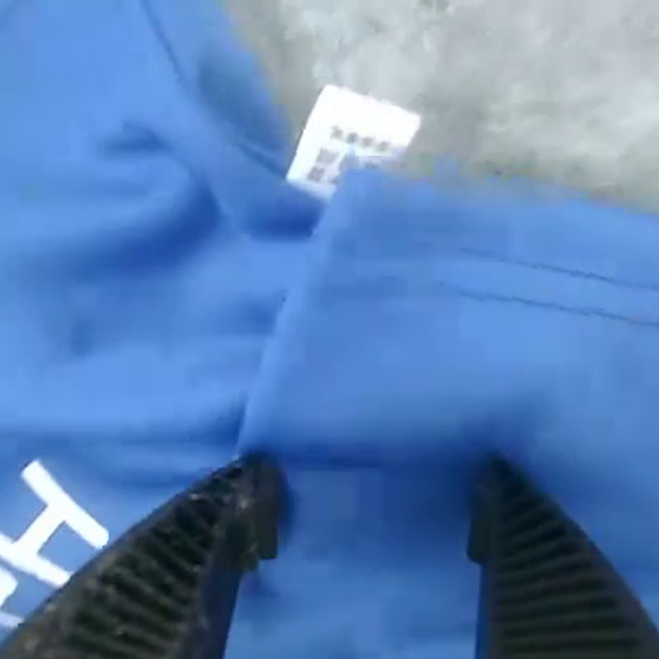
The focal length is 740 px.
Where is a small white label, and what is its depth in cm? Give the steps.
Pixel: (354, 137)
Opposite edges: (304, 129), (385, 162)
Apparent size = √((385 − 304)² + (162 − 129)²) = 87 px
Physical size ≈ 1.4 cm
Distance = focal length × physical size ÷ apparent size = 740 × 1.4 ÷ 87 = 11.9 cm
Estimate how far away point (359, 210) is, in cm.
11.7
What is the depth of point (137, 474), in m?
0.136
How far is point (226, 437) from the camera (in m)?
0.132
